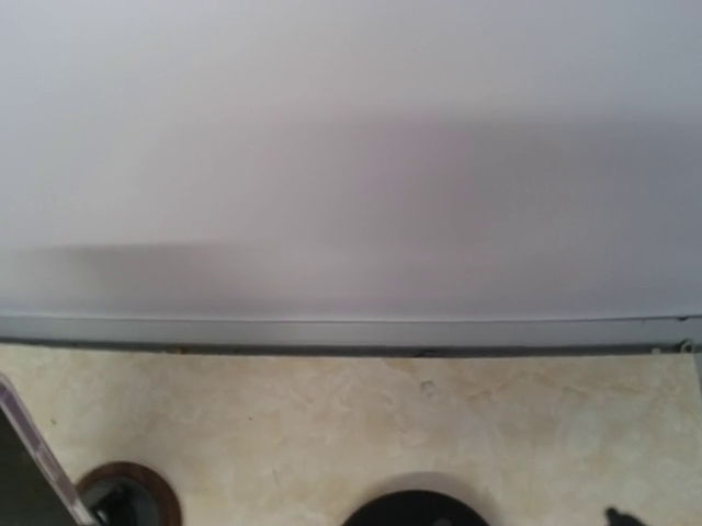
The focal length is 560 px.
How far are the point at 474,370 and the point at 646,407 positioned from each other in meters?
0.126

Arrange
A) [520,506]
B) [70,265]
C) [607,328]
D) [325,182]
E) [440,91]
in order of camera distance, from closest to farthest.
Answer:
[440,91], [325,182], [520,506], [70,265], [607,328]

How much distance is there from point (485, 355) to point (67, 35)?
33.0 cm

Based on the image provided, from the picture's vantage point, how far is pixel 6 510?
0.249 metres

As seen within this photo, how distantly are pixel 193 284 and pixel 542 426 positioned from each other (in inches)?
10.21

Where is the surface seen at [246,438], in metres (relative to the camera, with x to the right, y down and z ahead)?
(-0.069, 0.122, 0.375)

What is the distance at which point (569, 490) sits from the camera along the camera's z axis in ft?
1.097

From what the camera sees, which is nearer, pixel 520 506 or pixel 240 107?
pixel 240 107

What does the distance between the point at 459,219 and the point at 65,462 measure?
327 millimetres

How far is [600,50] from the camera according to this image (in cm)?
20.8

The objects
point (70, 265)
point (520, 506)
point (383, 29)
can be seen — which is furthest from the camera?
point (70, 265)

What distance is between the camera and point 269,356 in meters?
0.408

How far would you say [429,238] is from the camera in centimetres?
32.4

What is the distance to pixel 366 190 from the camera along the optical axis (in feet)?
0.953

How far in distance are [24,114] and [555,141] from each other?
0.857ft

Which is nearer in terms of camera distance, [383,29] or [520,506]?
[383,29]

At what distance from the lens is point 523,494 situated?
0.337m

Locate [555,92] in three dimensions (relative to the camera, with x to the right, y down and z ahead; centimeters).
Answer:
(9.1, -7.4, 22.8)

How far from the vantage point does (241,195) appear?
300mm

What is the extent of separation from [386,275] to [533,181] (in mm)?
120

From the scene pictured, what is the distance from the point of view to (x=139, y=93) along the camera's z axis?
0.792ft

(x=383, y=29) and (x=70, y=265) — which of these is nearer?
(x=383, y=29)

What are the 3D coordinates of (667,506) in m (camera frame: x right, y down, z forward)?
(0.211, 0.160, 0.319)
